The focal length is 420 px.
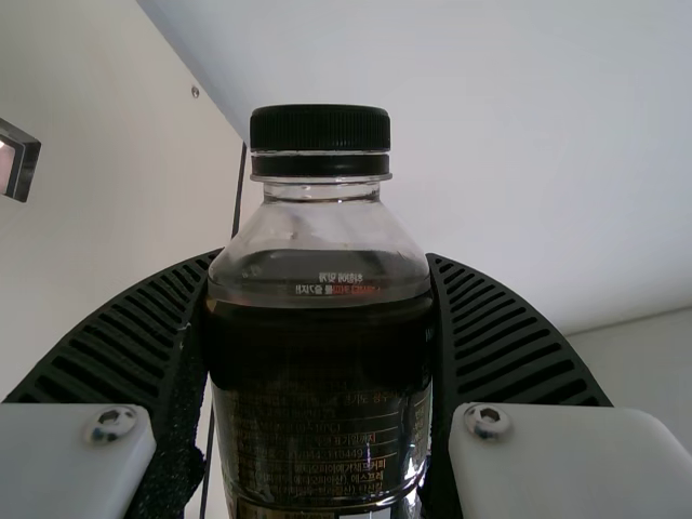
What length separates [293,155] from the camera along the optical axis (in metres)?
0.100

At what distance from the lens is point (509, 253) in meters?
1.030

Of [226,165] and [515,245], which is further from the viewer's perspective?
[515,245]

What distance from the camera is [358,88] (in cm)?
58.5

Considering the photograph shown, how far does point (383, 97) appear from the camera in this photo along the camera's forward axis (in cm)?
59.4

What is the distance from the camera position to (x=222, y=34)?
53.5 cm

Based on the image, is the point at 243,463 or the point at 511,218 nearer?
the point at 243,463

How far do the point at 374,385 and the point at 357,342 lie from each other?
0.038 ft

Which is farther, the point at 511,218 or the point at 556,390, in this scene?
the point at 511,218

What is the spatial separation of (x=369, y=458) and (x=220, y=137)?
0.639 meters

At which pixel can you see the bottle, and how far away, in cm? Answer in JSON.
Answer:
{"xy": [318, 377], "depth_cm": 9.3}

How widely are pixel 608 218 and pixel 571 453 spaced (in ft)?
3.176

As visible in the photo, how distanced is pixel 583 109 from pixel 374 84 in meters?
0.305

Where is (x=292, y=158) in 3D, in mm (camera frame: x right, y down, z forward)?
(-13, -22, 101)

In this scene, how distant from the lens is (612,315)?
1.468 metres

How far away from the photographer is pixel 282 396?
9.4 centimetres

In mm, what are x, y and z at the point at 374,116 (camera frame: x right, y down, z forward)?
(7, -34, 104)

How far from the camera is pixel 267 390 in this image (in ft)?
0.310
